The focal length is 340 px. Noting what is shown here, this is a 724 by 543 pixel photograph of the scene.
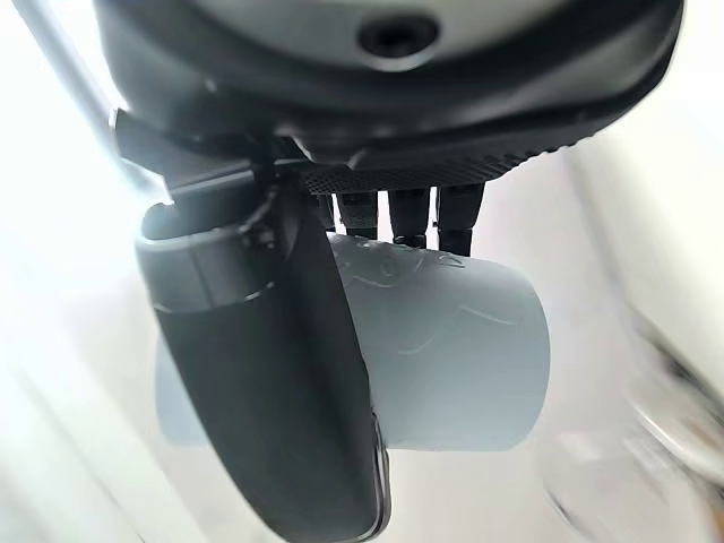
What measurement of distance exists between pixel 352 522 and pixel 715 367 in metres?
0.51

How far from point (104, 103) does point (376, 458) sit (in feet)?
2.83

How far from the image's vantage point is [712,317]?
0.35 meters

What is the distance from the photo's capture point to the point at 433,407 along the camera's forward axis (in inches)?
3.96

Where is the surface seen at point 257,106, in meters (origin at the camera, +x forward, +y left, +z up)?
(0.050, 0.015, 0.025)

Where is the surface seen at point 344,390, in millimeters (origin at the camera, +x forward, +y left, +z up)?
(74, 4, -24)

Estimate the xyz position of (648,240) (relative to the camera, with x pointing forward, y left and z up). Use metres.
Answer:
(0.439, -0.370, 0.050)

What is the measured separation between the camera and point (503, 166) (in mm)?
75

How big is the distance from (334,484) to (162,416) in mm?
54

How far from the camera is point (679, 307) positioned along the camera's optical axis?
42.4 centimetres

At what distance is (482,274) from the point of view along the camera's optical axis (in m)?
0.12

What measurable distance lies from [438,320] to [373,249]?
0.103 feet

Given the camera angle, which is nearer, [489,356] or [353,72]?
[353,72]

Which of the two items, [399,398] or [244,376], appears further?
[399,398]

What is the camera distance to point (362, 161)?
61 mm

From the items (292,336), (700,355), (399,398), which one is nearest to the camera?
(292,336)

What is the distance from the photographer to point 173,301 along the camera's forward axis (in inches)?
2.39

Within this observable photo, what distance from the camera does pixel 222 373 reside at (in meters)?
0.07

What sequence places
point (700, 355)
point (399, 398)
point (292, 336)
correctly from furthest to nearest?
point (700, 355) → point (399, 398) → point (292, 336)

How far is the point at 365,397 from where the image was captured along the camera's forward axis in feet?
0.27

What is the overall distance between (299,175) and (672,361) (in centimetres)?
67.2

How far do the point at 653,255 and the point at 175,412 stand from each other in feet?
1.82

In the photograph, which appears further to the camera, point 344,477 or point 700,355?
point 700,355
